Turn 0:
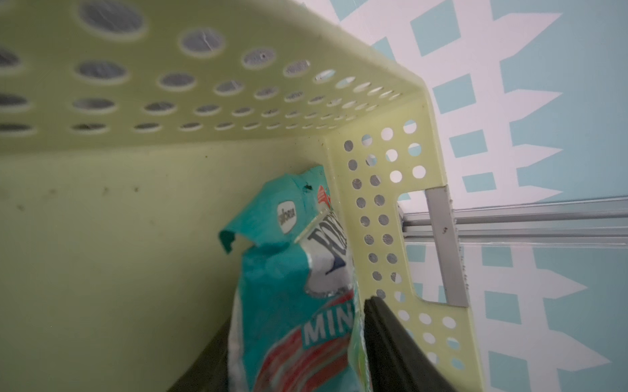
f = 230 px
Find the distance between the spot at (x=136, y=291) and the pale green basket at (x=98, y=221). 1.0 in
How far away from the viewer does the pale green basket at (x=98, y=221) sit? 2.9 in
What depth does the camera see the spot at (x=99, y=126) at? 2.5 in
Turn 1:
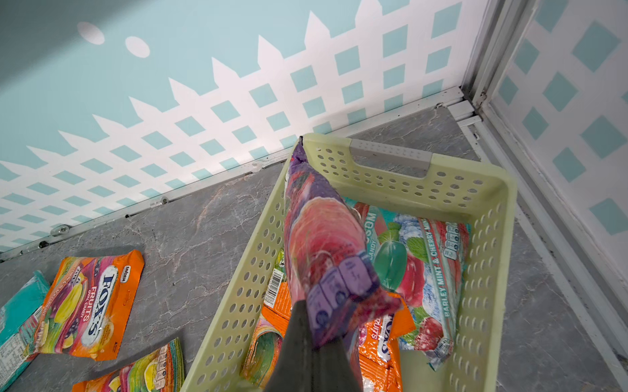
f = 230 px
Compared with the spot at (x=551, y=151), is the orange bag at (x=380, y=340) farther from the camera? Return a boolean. False
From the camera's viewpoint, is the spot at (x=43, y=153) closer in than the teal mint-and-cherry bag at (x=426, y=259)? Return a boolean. False
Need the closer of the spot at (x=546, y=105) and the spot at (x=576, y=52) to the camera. The spot at (x=576, y=52)
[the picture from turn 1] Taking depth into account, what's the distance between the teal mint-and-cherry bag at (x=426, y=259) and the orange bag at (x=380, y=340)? 3.3 in
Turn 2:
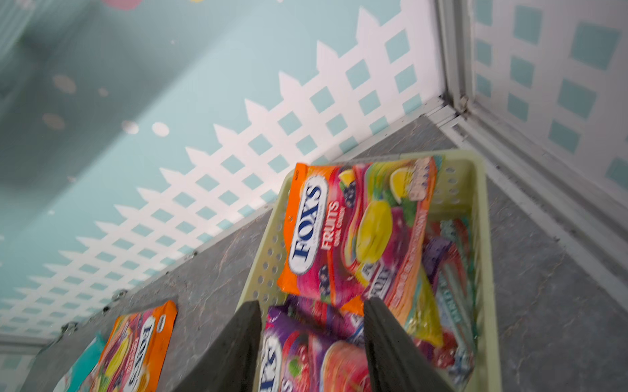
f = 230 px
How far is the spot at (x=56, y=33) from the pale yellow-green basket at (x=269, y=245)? 12.2 in
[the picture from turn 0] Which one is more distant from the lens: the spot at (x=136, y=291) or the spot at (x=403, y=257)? The spot at (x=403, y=257)
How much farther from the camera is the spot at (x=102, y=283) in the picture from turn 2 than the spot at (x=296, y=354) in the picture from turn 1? 18.0 in
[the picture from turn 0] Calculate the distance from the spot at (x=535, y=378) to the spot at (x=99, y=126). 14.4 in
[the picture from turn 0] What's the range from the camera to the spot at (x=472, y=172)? 10.9 in
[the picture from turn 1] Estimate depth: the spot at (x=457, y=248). 9.1 in
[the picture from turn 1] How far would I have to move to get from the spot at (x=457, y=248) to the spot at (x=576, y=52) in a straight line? 8.3 in
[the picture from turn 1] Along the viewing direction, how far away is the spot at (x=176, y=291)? 13.1 in
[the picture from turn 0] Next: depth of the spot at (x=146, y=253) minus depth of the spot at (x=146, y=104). 0.9 in
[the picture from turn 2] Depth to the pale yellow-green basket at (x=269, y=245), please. 10.6 in
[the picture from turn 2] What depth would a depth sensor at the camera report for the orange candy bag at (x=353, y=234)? 8.3 in
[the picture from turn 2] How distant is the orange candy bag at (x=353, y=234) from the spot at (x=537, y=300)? 6.1 in
